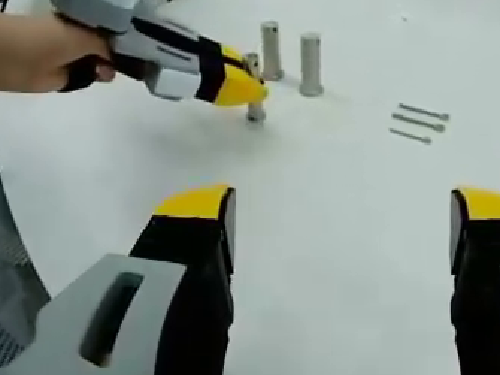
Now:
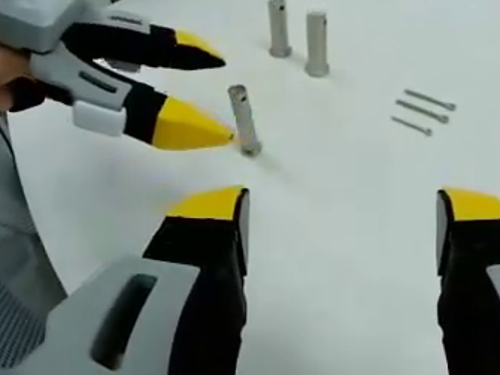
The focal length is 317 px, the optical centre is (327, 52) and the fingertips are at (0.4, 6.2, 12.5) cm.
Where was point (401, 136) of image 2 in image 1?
[399, 146]
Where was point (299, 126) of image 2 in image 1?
[298, 141]
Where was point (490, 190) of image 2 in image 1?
out of view
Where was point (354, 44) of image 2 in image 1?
[344, 65]
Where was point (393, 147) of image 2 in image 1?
[392, 156]
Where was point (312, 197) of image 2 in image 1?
[318, 207]
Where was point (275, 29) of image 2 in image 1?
[268, 52]
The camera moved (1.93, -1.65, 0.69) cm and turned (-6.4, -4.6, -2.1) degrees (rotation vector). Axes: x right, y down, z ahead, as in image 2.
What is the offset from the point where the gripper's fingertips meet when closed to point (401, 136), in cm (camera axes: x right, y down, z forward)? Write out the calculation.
Match in image 1: (399, 146)
Lens distortion: small
Without the rotation = (399, 146) rotated by (6.4, 4.6, 2.1) degrees = (421, 113)
Shift in y = 113 - 136 = -23 px
Pixels from centre = 113 - 52 = 61 px
Depth = (focal length · move down - pixels from centre · move ahead) / shift = (317 · (-1.65) - 61 · 0.69) / (-23) = (-523.05 - 42.09) / (-23) = -565.14 / (-23) = 24.6 cm
Right of the camera ≈ 6.0 cm
Down from the camera ≈ 6.9 cm
From the fingertips = (right, down, depth) - fingertips = (6.0, 6.9, 24.6) - (0.4, 6.2, 12.5) = (5.6, 0.7, 12.1) cm
Between the fingers? no
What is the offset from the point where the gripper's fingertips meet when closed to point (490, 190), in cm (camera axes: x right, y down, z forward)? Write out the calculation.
Match in image 1: out of view, so can't triangulate
Depth ≈ 20.2 cm
Right of the camera ≈ 12.4 cm
Down from the camera ≈ 10.5 cm
From the fingertips = (right, down, depth) - fingertips = (12.4, 10.5, 20.2) - (0.4, 6.2, 12.5) = (12.0, 4.3, 7.7) cm
Between the fingers? no
